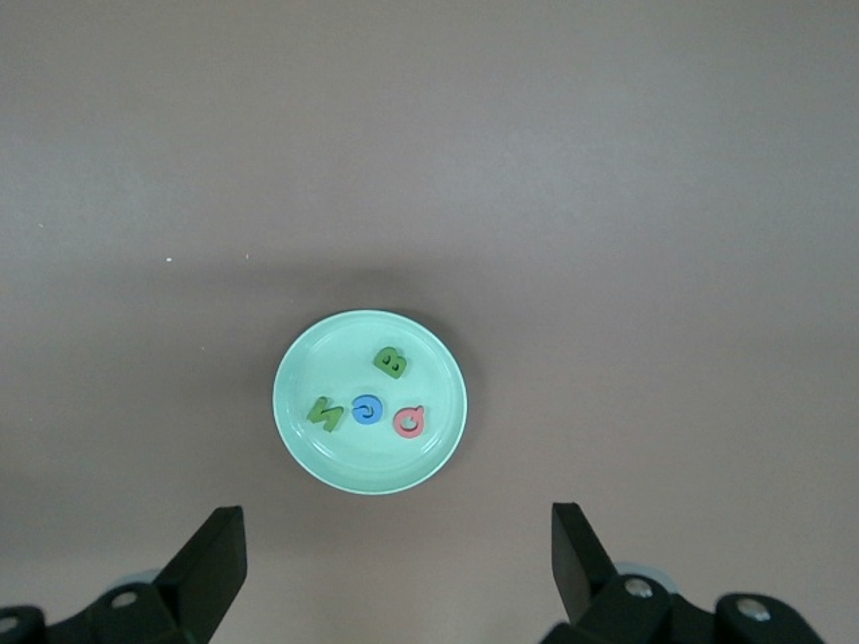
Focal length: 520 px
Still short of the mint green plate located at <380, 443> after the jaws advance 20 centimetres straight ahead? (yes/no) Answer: Yes.
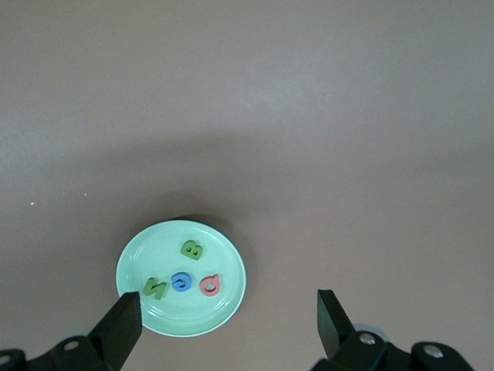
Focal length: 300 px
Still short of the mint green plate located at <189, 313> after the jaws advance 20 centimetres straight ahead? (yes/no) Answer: Yes.
